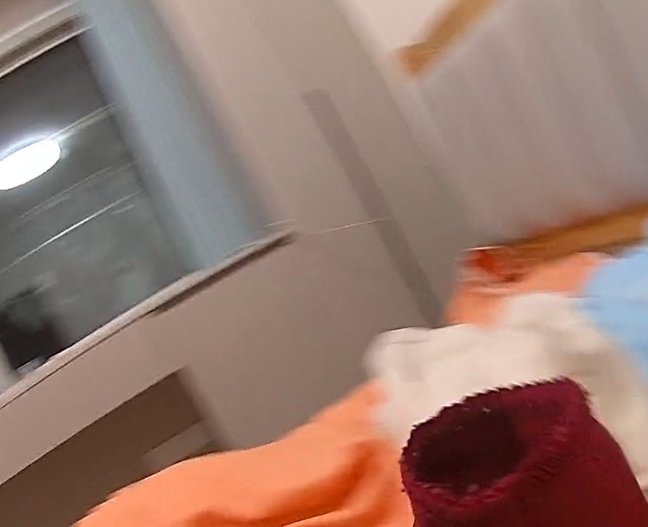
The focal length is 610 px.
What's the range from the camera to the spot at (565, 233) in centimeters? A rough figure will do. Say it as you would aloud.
one hundred four centimetres
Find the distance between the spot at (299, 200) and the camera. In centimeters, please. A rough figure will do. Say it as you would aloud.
one hundred seventy-seven centimetres
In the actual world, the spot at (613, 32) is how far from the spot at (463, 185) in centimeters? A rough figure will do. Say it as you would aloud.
sixty-one centimetres
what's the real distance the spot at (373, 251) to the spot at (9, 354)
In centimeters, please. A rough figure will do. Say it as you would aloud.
one hundred fifty-six centimetres
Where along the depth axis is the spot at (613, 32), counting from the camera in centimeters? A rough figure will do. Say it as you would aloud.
seventy-five centimetres
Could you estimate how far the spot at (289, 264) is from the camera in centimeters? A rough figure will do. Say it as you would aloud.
one hundred seventy-four centimetres
